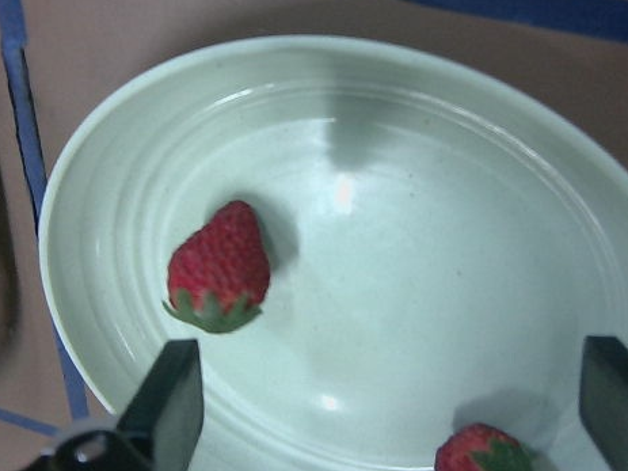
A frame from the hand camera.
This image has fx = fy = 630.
L/R offset from the gripper to the pale green plate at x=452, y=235 = right by 0.02 meters
the strawberry at x=217, y=269 lateral offset from jaws = left by 0.05 meters
Wrist image vertical direction from the gripper's centerline for the strawberry at x=217, y=269 = up
Wrist camera up/down from the gripper axis toward the pale green plate = up
